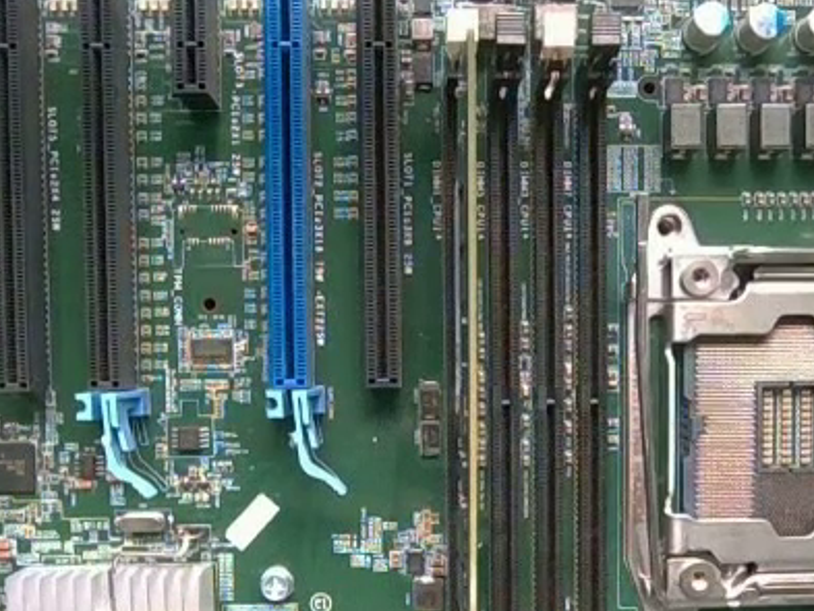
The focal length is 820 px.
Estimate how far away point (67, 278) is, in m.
0.189
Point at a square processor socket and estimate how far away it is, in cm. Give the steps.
Pixel: (786, 367)
Endpoints: (781, 250), (791, 606)
Apparent size = sqrt((791 - 781)^2 + (606 - 250)^2) = 356 px
Real size ≈ 8.4 cm
Distance from the camera = focal length * real size / apparent size = 820 * 8.4 / 356 = 19.3 cm
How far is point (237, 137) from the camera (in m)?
0.189
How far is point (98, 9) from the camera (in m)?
0.179
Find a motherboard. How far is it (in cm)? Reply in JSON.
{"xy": [450, 259], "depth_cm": 19.0}
